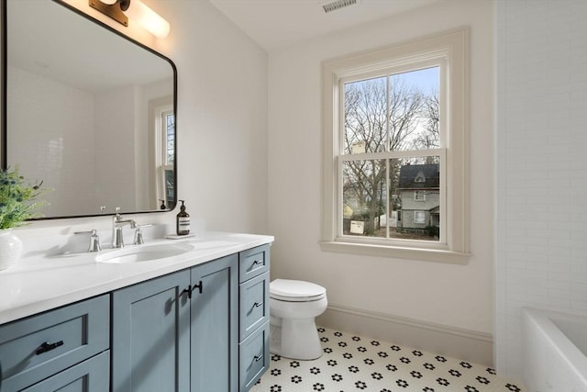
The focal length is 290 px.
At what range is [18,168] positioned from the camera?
1179mm

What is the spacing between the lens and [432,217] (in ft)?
7.39

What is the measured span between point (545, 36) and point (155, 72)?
2.34 meters

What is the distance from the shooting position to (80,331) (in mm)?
845

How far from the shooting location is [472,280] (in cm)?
204

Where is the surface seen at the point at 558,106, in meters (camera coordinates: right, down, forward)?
(1.55, -0.52, 1.71)

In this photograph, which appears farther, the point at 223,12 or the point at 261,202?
the point at 261,202

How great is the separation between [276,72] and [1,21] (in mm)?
1968

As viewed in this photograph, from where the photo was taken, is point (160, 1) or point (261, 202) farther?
point (261, 202)

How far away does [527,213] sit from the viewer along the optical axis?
5.82 feet

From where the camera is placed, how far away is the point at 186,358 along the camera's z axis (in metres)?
1.22

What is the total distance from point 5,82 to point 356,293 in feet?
8.04

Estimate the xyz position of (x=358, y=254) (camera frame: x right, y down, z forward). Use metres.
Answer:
(0.54, 0.49, 2.42)

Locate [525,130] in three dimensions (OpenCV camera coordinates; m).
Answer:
(1.42, -0.40, 1.78)

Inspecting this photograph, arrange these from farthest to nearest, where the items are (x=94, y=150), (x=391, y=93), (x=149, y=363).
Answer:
(x=391, y=93) → (x=94, y=150) → (x=149, y=363)

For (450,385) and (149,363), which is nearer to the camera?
(149,363)

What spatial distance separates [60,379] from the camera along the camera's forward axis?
79 centimetres

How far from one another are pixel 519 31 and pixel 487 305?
178 centimetres

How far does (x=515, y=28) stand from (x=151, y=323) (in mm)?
2539

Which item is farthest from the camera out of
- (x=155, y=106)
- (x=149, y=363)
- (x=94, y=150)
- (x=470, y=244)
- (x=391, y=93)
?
(x=391, y=93)

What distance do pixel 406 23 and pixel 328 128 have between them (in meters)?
0.98

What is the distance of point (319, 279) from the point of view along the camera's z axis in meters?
2.58

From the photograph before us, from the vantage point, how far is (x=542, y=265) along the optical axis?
5.72 ft
